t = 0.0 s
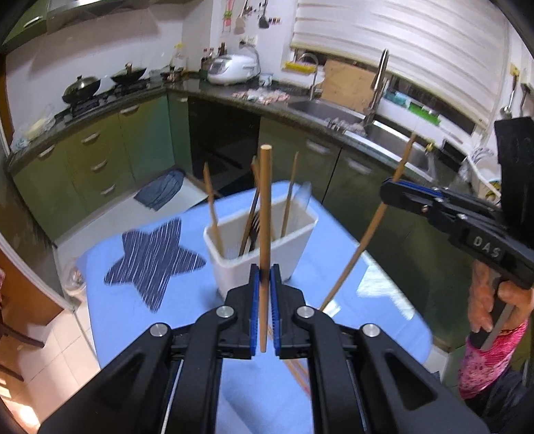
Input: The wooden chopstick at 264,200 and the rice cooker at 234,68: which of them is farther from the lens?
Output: rice cooker
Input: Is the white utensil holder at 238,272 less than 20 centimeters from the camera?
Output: No.
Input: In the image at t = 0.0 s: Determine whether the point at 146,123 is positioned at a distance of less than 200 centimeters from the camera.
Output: Yes.
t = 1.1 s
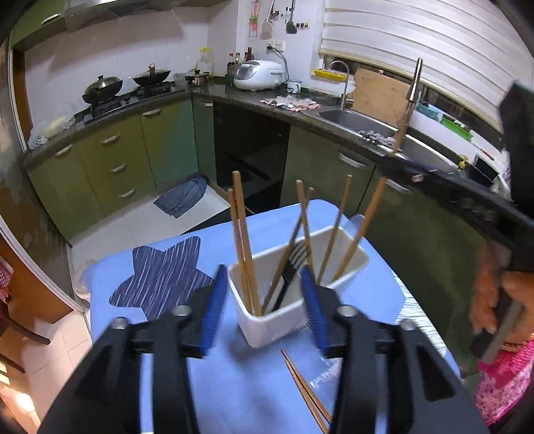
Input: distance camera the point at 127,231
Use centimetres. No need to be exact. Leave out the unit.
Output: 130
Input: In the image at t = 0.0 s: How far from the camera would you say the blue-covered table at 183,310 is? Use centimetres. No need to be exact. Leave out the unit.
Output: 32
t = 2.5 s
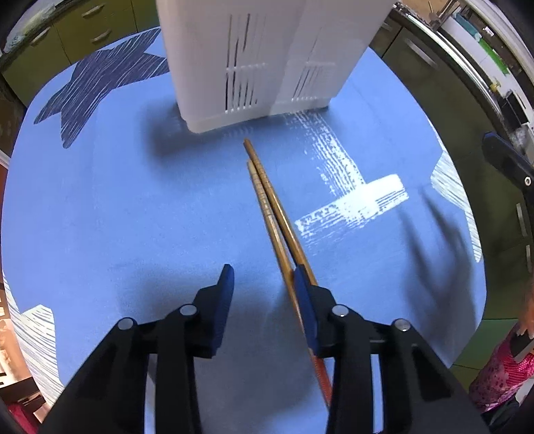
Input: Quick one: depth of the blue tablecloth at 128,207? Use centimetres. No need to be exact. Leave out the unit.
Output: 13
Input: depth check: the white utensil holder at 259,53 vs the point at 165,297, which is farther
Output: point at 165,297
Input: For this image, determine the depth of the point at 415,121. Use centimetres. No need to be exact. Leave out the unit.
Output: 21
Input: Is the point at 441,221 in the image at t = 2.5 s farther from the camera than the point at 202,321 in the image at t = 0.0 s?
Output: Yes.
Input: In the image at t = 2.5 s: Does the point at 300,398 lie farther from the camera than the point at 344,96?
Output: No.
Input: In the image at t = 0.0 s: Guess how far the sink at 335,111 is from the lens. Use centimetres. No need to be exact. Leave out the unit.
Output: 97
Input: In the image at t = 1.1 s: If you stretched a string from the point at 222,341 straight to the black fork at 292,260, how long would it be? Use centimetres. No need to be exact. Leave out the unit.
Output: 18
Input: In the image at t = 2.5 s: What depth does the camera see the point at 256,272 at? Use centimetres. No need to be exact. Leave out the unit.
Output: 13
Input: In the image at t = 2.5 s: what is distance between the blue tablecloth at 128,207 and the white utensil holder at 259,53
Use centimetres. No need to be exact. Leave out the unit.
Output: 13
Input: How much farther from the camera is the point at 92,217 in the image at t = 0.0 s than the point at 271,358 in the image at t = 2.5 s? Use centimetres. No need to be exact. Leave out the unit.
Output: 112
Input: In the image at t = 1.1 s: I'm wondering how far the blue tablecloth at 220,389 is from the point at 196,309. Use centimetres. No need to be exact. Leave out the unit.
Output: 25
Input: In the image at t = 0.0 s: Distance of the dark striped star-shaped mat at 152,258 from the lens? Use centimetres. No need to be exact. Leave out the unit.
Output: 38
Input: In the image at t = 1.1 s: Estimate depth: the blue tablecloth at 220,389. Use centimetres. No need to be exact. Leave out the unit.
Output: 22
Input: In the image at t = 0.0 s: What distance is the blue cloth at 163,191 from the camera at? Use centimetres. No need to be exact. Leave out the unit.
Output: 159
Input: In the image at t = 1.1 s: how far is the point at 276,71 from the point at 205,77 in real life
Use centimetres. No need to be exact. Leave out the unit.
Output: 65
